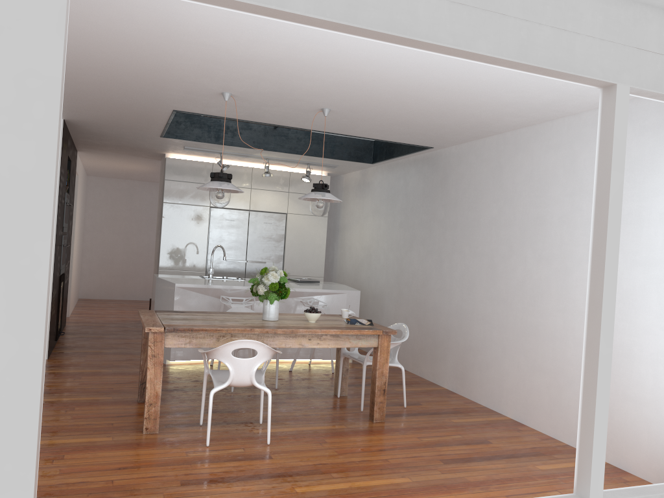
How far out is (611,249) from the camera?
9.43 ft

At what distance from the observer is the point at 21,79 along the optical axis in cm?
193

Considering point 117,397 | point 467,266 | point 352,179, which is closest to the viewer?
point 117,397

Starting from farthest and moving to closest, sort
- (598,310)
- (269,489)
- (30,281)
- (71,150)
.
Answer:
(71,150)
(269,489)
(598,310)
(30,281)

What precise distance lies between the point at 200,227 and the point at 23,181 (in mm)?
6123

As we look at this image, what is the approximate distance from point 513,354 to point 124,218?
9298 mm

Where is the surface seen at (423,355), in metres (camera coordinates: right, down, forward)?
(1.00, 1.17, 6.33)

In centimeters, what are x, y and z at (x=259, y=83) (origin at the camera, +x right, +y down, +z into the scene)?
(-53, -120, 419)

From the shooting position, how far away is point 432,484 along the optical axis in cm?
339

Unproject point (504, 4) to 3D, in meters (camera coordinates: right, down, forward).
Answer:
(0.82, -1.16, 2.73)

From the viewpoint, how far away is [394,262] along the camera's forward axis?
7.10 m

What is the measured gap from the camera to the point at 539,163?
4.79 meters

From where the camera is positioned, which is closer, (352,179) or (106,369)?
(106,369)

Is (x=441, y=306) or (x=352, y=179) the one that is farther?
(x=352, y=179)

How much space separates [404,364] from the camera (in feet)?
22.0

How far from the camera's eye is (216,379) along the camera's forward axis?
13.0ft

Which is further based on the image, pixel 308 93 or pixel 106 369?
pixel 106 369

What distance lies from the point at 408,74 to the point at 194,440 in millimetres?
2805

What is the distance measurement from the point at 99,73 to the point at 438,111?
260 cm

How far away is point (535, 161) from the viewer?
483 cm

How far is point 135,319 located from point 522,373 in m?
6.55

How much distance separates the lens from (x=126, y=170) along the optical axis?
1036 cm

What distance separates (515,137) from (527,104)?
33.4 inches
